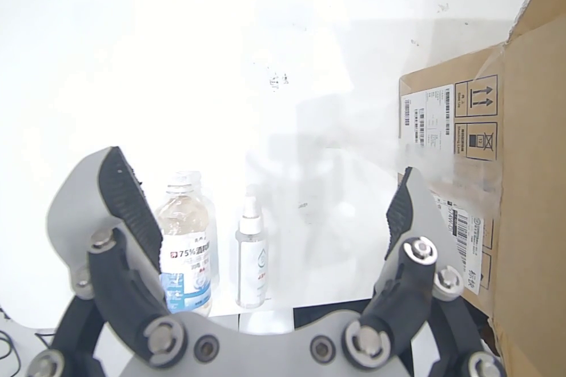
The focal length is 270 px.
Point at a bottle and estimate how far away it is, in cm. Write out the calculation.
Pixel: (250, 236)
Opposite edges: (251, 195), (252, 308)
Size in pixels = √((252 − 251)² + (308 − 195)²) = 113 px
Physical size ≈ 14.1 cm
Distance = focal length × physical size ÷ size in pixels = 270 × 14.1 ÷ 113 = 33.7 cm
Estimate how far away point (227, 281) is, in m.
0.368
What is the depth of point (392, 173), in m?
0.372
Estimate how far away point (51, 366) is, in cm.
6.4
